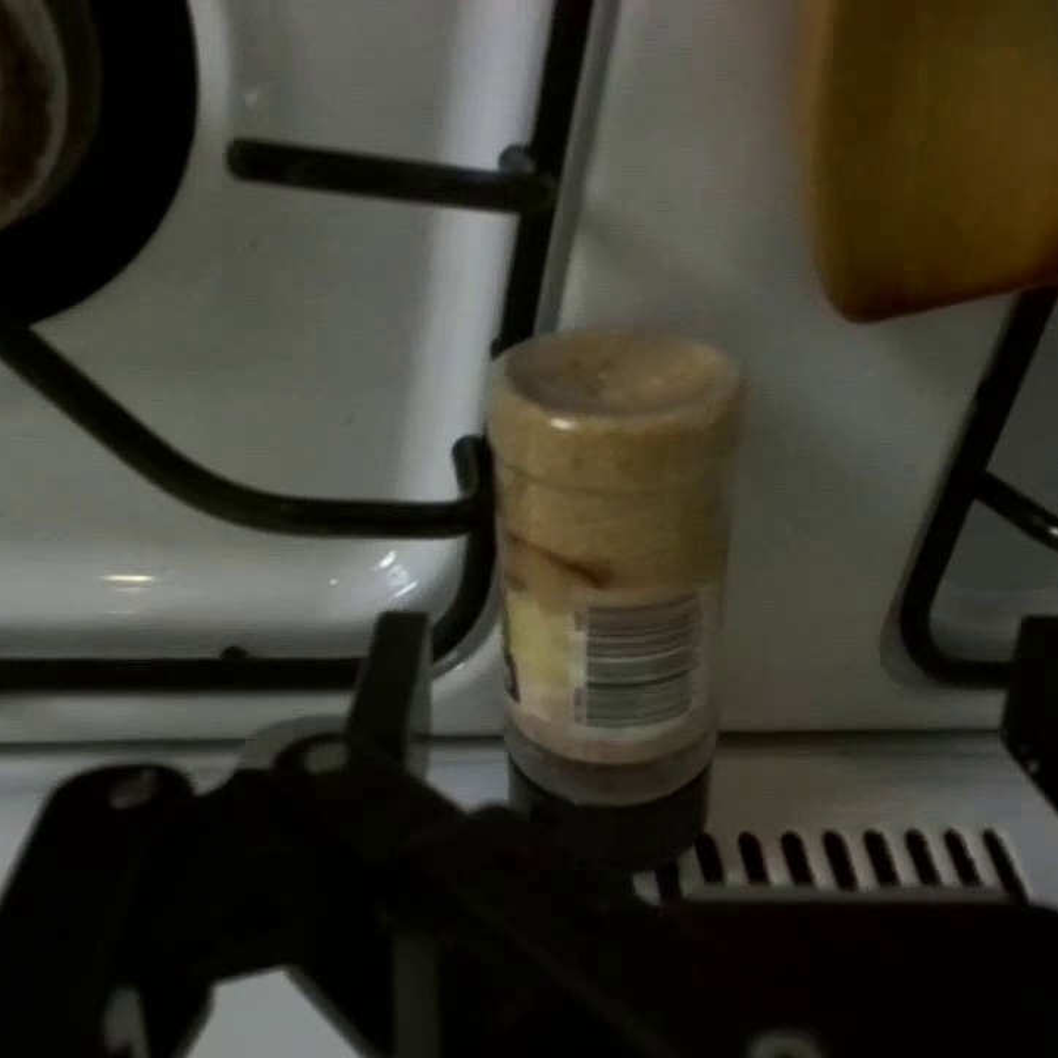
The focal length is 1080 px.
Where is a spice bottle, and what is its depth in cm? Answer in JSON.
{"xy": [614, 542], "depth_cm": 17.9}
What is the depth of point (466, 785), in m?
0.245
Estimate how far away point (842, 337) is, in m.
0.219
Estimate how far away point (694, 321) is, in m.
0.210
